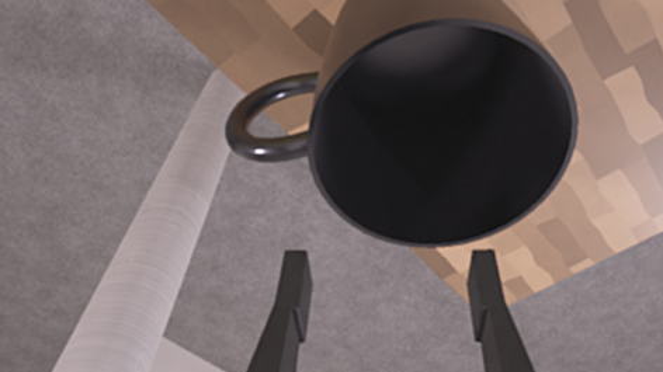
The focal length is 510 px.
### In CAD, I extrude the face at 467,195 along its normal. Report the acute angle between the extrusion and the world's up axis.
88°

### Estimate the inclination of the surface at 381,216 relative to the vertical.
1°

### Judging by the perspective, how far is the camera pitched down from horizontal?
52°

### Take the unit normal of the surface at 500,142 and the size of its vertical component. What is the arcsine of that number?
3°

